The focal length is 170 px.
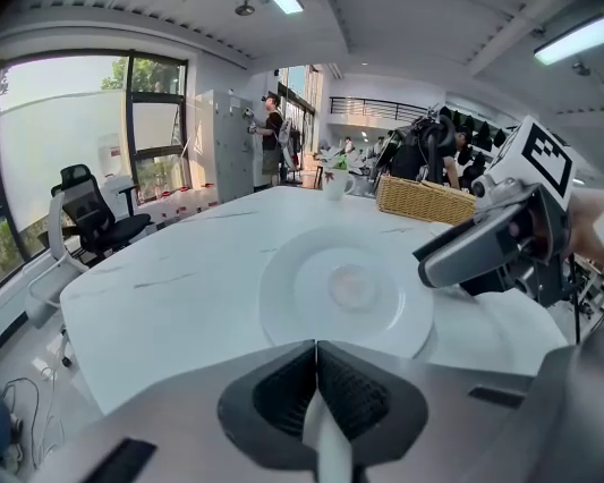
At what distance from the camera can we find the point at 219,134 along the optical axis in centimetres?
230.2

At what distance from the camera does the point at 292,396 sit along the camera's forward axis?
7.3cm

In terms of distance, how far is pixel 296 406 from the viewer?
74 mm

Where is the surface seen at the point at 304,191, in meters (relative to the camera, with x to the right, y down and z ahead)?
(0.007, -0.185, 0.614)

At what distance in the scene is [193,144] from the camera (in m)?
2.426

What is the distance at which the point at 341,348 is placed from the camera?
8.7 cm

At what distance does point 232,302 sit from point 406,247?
0.273m

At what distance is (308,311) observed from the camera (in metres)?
0.138

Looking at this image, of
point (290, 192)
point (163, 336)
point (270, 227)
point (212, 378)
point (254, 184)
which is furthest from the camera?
point (254, 184)

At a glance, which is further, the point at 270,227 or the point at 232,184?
the point at 232,184

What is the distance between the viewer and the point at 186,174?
2.648 meters

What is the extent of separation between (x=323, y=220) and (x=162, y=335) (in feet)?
1.042

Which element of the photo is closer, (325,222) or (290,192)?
(325,222)

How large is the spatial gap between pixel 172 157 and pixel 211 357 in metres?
3.427

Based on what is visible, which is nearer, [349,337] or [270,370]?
[270,370]

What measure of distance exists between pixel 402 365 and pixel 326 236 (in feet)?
0.444

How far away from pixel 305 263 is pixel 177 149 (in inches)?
136.31

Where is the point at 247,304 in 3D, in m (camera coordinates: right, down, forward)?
(-0.051, 0.057, 0.148)

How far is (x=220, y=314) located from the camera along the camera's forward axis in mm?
136

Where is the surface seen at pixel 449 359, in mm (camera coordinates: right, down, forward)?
(121, 96, 92)

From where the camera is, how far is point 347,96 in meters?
4.017

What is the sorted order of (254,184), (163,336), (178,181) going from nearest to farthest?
(163,336)
(178,181)
(254,184)

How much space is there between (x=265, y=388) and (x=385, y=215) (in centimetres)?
45.0
